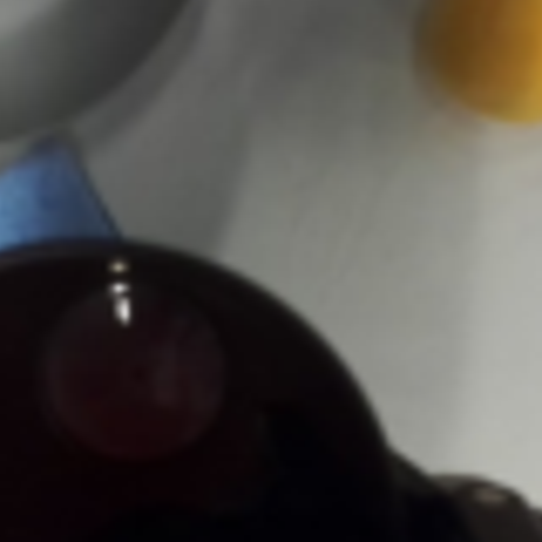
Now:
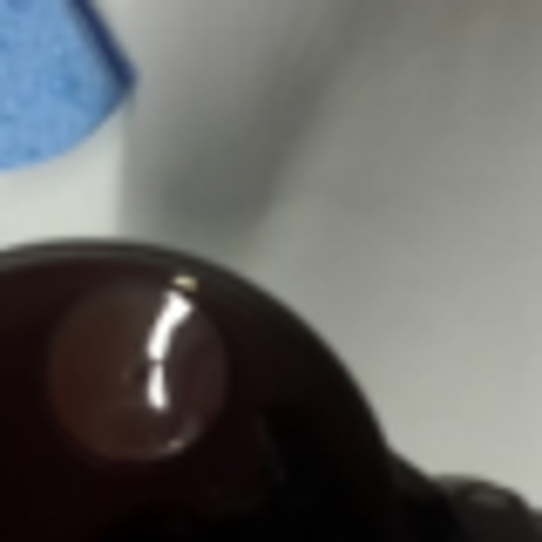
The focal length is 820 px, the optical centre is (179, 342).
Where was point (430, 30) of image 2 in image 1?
[455, 214]
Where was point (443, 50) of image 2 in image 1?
[471, 229]
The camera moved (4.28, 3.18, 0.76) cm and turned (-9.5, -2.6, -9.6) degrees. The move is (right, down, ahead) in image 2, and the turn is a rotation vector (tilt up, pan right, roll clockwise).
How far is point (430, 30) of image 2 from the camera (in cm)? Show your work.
Match in image 1: (455, 214)
Lens distortion: small
Without the rotation = (455, 214) rotated by (9.5, 2.6, 9.6) degrees = (538, 121)
Parallax in x = 538 - 430 = 108 px
Pixels from centre = 538 - 179 = 359 px
Depth = (focal length * move right - pixels from centre * move ahead) / parallax = (820 * 4.28 - 359 * 0.76) / 108 = (3509.6 - 272.84) / 108 = 3236.76 / 108 = 30.0 cm
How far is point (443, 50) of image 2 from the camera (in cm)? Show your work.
Match in image 1: (471, 229)
Lens distortion: small
Without the rotation = (471, 229) rotated by (9.5, 2.6, 9.6) degrees = (551, 140)
Parallax in x = 551 - 443 = 108 px
Pixels from centre = 551 - 179 = 372 px
Depth = (focal length * move right - pixels from centre * move ahead) / parallax = (820 * 4.28 - 372 * 0.76) / 108 = (3509.6 - 282.72) / 108 = 3226.88 / 108 = 29.9 cm
